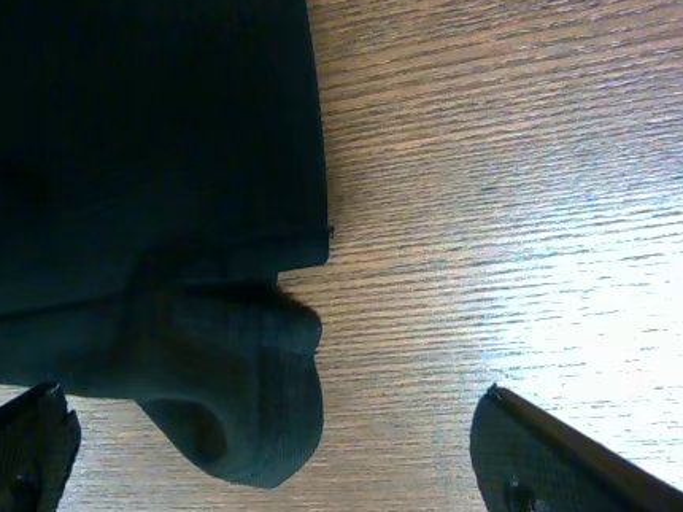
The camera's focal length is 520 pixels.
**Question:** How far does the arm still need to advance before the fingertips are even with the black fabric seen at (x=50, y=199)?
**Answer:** 2.4 inches.

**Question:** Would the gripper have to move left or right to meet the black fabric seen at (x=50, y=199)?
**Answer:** Left.

